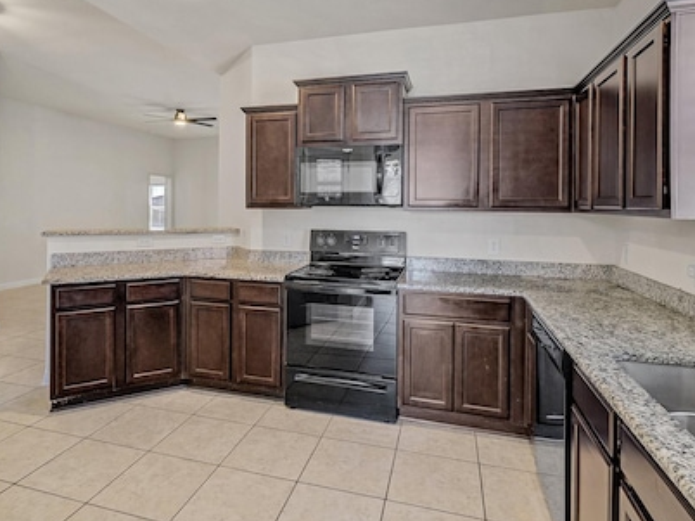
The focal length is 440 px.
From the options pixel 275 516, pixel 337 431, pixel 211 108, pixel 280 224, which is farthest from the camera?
pixel 211 108

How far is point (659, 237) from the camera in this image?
2577 mm

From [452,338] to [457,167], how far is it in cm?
115

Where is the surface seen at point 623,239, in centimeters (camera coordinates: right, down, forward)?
(178, -16, 307)

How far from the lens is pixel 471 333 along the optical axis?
9.46 feet

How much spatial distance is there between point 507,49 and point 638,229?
1.55 metres

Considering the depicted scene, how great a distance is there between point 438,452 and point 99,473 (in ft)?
6.02

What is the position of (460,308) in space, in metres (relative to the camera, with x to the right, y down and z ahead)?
(0.68, 0.28, 2.88)

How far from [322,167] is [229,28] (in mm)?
1331

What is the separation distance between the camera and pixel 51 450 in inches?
98.8

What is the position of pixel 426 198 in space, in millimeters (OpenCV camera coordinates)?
(542, -463, 3182)

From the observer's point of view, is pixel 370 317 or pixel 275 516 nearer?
pixel 275 516

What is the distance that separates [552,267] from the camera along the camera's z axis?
132 inches

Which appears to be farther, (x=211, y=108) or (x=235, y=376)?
(x=211, y=108)

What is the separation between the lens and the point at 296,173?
3.25 metres

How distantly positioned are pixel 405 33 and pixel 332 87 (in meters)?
0.84

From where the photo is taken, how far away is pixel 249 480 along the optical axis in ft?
7.76

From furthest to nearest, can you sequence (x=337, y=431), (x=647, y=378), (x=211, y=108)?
(x=211, y=108) > (x=337, y=431) > (x=647, y=378)

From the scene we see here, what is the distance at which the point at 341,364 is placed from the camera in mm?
3065

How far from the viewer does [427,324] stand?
9.66 feet

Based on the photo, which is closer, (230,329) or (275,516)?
(275,516)

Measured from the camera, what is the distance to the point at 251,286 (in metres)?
3.17

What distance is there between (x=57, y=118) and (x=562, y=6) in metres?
7.25
